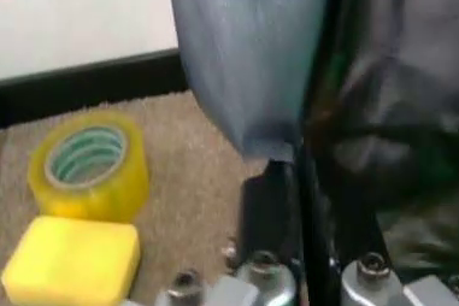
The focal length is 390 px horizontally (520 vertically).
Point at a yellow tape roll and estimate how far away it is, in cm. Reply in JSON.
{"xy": [92, 157], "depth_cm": 46.7}
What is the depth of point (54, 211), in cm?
38.9
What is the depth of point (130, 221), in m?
0.425
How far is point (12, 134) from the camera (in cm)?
51.3
